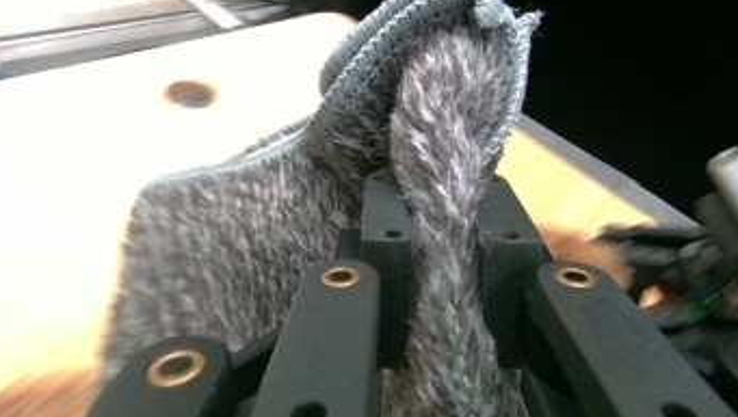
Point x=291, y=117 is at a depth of 44.7 cm.
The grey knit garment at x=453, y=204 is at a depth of 9.2 cm.
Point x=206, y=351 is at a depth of 6.5 cm.
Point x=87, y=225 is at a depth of 32.7 cm.
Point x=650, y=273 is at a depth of 23.9 cm.
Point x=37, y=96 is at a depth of 41.1 cm.
